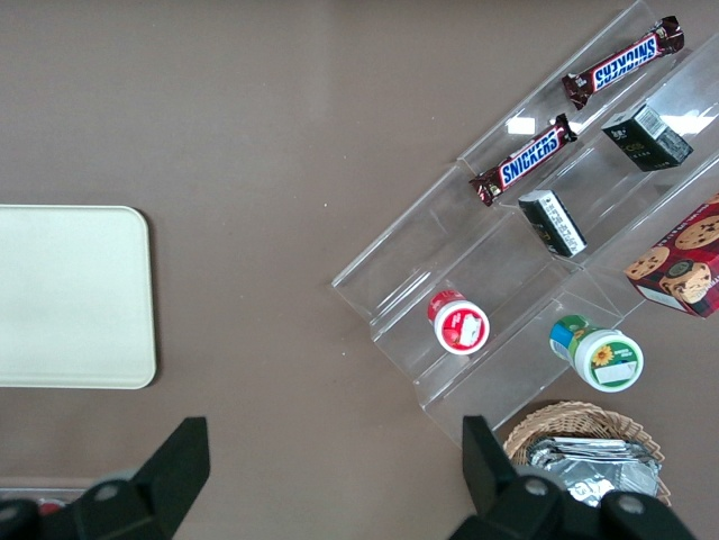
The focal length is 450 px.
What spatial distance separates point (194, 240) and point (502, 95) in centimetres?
44.6

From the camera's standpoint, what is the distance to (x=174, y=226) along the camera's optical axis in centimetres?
60.3

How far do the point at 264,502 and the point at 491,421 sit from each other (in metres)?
0.364

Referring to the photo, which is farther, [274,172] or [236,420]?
[236,420]

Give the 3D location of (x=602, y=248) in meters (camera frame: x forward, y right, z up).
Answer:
(0.529, 0.279, 0.022)

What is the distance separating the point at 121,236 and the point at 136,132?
0.140 metres

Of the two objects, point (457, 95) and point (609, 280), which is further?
point (457, 95)

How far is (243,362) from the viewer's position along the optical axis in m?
0.628

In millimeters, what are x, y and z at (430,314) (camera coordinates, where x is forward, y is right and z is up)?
(485, 70, -52)

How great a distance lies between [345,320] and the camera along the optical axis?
615 mm

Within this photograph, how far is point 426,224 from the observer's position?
0.587 meters

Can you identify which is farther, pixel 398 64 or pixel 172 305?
pixel 172 305

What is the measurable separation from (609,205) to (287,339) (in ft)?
1.515

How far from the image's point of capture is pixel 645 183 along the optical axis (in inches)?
22.44

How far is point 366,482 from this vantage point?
65.0 cm

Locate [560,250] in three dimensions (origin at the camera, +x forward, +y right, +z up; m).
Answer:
(0.464, 0.201, 0.017)

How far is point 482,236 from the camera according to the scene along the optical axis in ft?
1.926

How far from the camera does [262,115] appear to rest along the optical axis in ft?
1.895

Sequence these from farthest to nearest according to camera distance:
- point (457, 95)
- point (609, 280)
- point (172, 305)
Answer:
point (172, 305)
point (457, 95)
point (609, 280)

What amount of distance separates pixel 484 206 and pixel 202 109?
0.387 m

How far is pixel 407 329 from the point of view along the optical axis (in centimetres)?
58.7

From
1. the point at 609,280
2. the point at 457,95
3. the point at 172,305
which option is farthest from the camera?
the point at 172,305

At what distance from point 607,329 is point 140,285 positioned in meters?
0.564
